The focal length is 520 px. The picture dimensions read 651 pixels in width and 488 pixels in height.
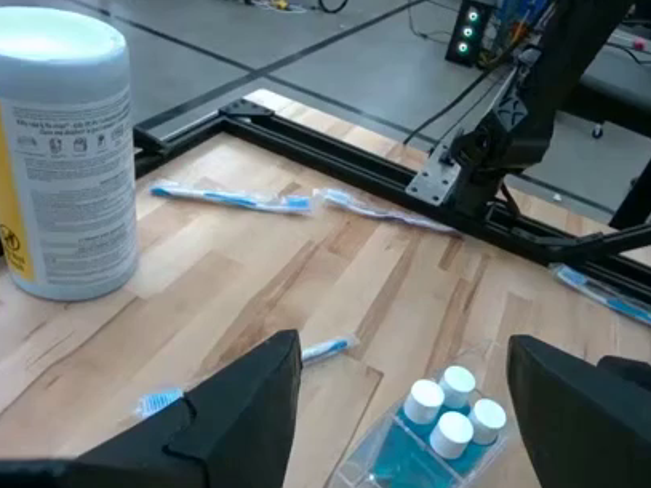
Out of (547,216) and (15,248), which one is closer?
(15,248)

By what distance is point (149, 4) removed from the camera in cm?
370.8

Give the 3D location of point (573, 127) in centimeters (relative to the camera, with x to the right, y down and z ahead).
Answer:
(172.7, -81.1, 351.7)

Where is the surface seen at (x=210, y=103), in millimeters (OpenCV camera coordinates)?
(-585, -720, 2730)

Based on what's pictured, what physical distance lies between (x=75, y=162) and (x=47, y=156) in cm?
1.8

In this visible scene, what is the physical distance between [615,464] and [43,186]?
41.0 centimetres

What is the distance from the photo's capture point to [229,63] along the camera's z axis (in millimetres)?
3189

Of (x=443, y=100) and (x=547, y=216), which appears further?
(x=443, y=100)

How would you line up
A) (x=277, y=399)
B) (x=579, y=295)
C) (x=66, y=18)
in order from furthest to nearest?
(x=579, y=295), (x=66, y=18), (x=277, y=399)

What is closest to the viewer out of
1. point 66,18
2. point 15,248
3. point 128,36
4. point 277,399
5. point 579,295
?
point 277,399

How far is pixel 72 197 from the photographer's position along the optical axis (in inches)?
15.79

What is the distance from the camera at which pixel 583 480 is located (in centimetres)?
7.4

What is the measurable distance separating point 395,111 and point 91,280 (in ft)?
9.385

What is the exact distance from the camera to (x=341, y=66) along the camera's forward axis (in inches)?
138.47

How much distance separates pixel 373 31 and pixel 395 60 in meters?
0.610

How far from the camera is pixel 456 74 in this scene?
12.683ft

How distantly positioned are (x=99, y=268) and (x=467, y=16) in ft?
12.638

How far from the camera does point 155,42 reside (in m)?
3.208

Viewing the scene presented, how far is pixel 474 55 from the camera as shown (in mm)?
3841

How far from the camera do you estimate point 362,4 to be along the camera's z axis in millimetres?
4876

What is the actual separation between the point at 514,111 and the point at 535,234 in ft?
0.609

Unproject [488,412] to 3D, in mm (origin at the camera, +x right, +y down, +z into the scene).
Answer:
(107, 110, 329)

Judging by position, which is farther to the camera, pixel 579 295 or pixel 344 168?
pixel 344 168
